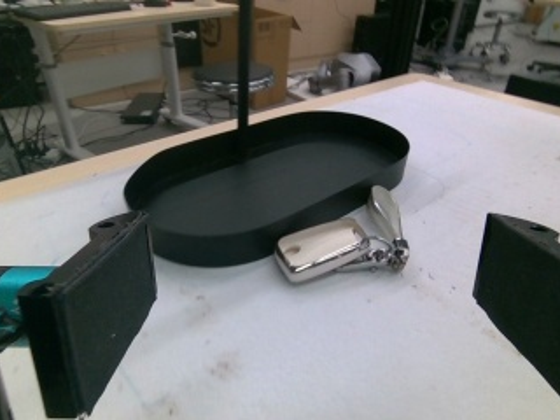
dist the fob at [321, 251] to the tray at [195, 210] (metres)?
0.126 m
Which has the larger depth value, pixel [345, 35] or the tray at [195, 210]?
pixel [345, 35]
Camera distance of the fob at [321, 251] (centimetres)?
26.8 cm
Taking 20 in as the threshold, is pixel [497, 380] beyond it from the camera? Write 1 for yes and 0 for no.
0
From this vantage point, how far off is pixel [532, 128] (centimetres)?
52.5 cm
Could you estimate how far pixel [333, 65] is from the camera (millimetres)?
2474 mm
